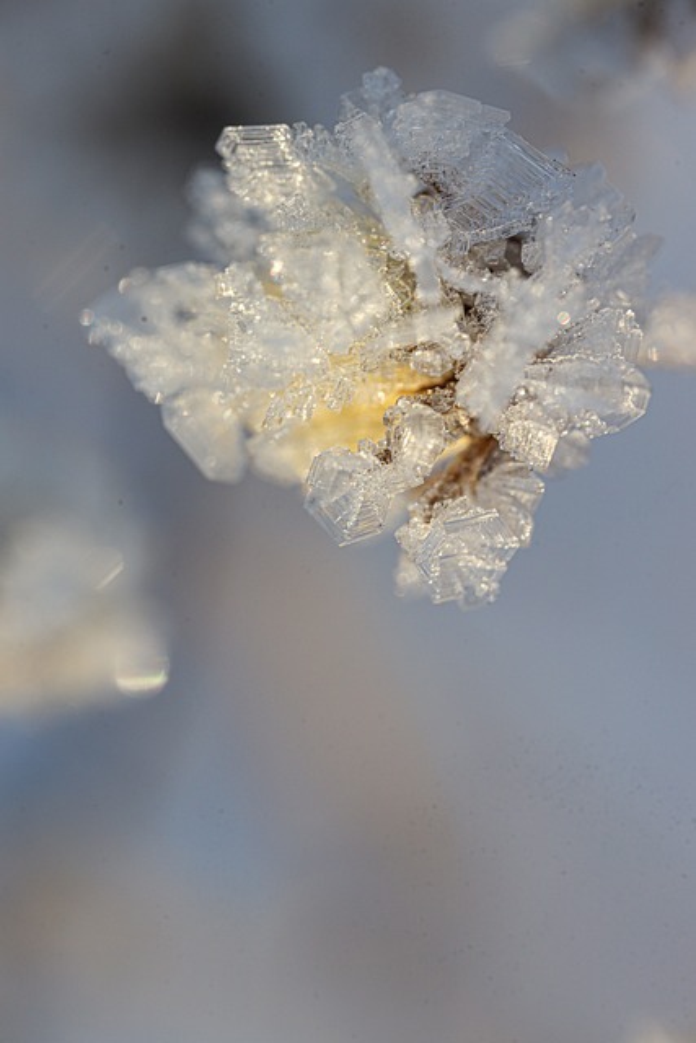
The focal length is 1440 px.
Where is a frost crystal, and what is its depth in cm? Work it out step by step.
Location: (398, 323)
Edge pixels: (124, 279), (643, 377)
Apparent size = sqrt((643 - 124)^2 + (377 - 279)^2) = 528 px
True size: about 1.5 cm
Depth = focal length * true size / apparent size = 1440 * 1.5 / 528 = 4.1 cm
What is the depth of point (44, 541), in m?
0.048
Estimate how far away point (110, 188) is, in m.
0.048
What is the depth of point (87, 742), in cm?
4.8
